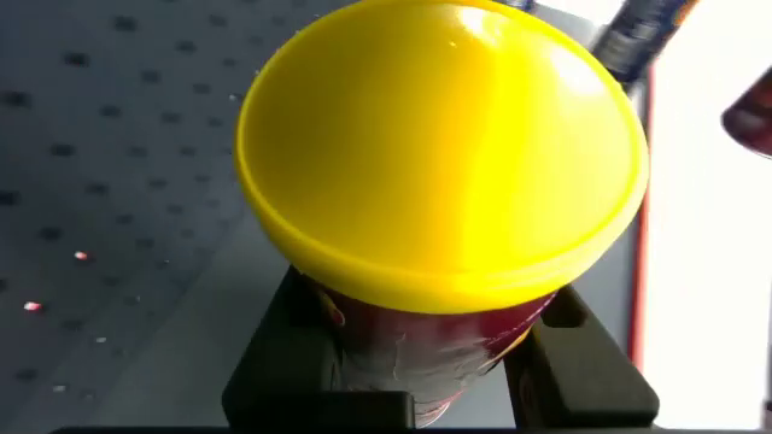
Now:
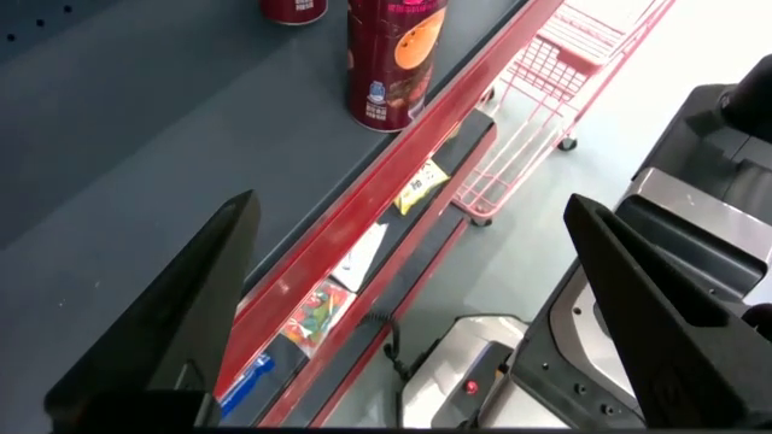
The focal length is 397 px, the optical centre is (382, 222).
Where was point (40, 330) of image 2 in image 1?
out of view
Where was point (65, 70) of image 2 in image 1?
out of view
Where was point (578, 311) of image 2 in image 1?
out of view
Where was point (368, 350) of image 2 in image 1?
out of view
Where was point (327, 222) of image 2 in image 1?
out of view
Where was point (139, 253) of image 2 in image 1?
out of view
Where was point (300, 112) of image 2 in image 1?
out of view
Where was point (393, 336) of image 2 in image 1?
out of view
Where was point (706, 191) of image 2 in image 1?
out of view
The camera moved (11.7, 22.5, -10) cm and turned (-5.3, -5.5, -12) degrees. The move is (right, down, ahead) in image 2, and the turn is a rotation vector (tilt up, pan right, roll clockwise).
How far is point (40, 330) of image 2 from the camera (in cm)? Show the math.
Same point in image 1: out of view, so can't triangulate
Depth: about 23.9 cm
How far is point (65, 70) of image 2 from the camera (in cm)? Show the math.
Same point in image 1: out of view, so can't triangulate
Depth: about 33.3 cm
